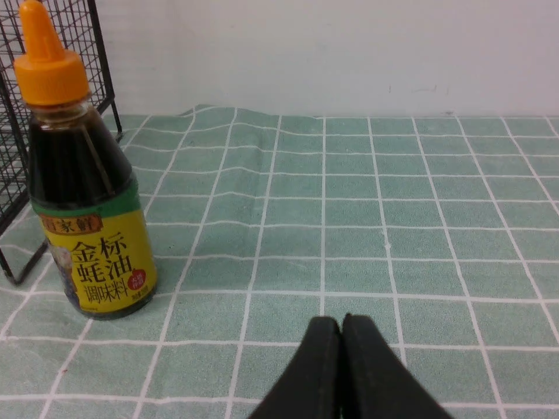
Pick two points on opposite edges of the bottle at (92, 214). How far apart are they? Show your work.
Real size ≈ 16.8 cm
Edge pixels: (24, 37), (130, 312)
Size in the image = √((130 − 24)² + (312 − 37)²) = 295 px
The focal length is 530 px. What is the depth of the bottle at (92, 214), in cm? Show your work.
Depth = focal length × real size ÷ size in the image = 530 × 16.8 ÷ 295 = 30.2 cm
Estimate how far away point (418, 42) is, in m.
0.532
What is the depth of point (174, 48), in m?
0.523
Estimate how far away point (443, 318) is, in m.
0.343
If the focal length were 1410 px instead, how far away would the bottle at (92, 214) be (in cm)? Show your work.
Depth = focal length × real size ÷ size in the image = 1410 × 16.8 ÷ 295 = 80.3 cm
